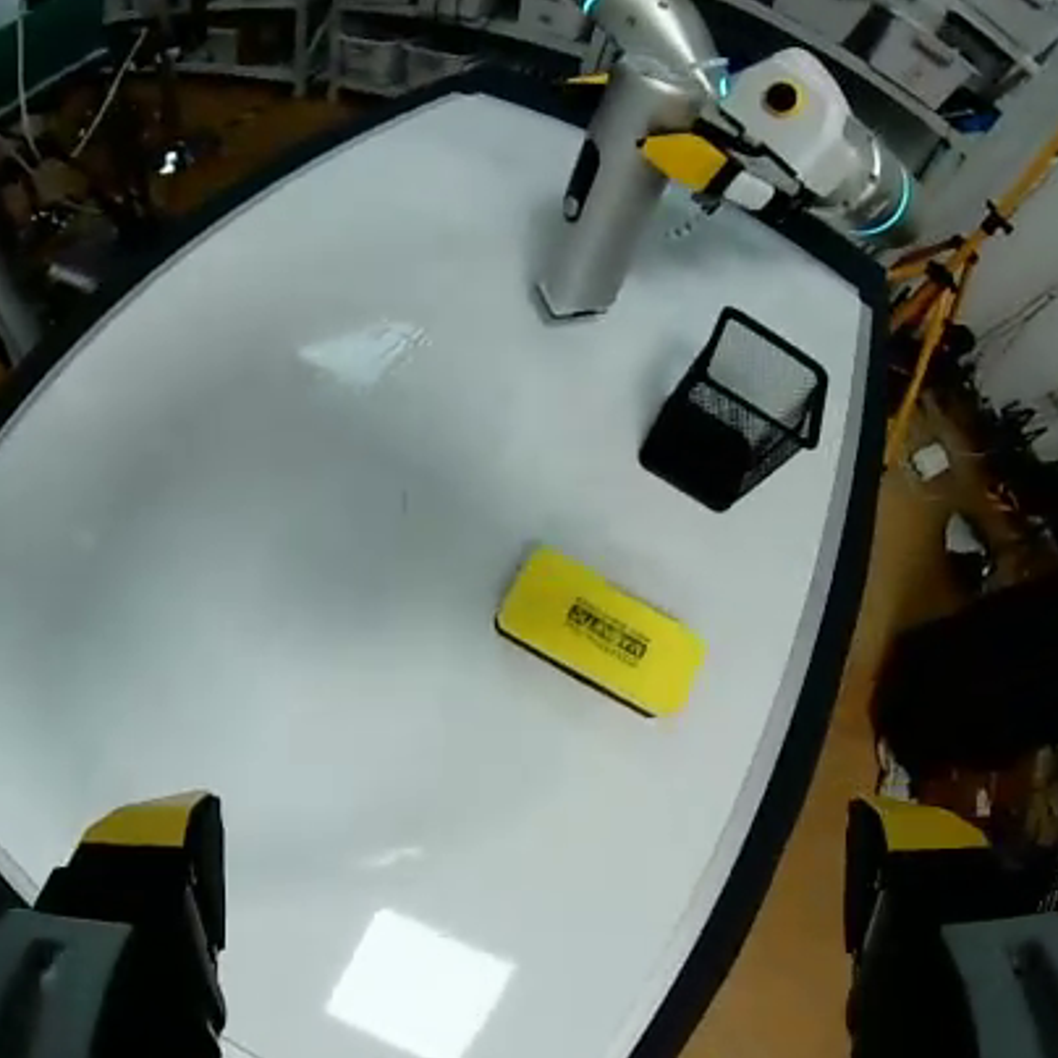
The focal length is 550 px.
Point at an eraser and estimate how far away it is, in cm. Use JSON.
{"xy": [601, 629], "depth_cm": 28.5}
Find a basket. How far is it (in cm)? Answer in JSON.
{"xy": [737, 404], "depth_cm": 26.8}
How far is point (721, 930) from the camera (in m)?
0.265
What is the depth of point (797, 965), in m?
0.975
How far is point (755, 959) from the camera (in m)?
0.967
